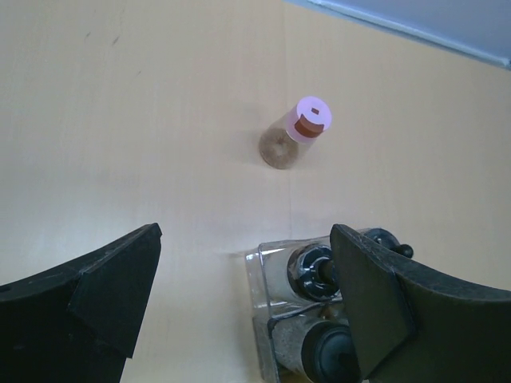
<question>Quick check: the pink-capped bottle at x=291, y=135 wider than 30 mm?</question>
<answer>yes</answer>
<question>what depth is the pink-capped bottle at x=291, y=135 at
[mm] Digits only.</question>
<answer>376</answer>
